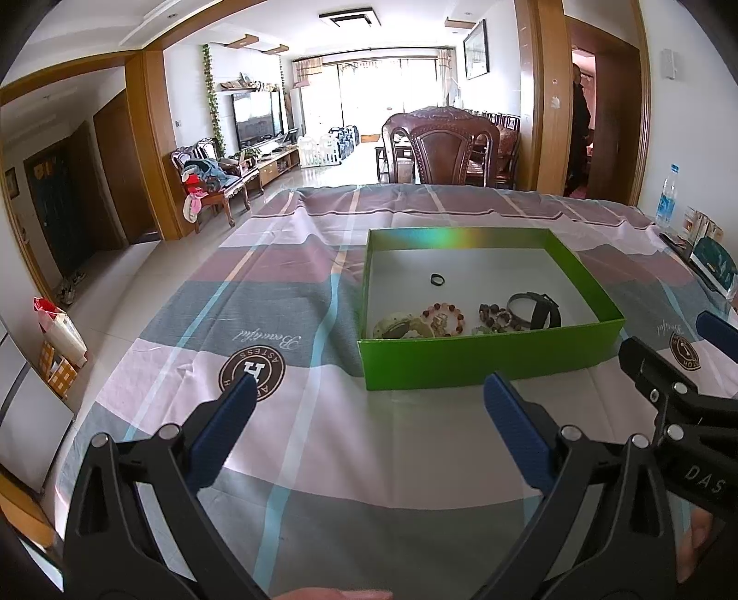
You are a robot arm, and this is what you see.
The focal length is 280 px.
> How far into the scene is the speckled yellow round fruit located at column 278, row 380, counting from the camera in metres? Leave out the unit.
No speckled yellow round fruit visible.
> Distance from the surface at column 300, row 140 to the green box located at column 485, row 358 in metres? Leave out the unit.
5.12
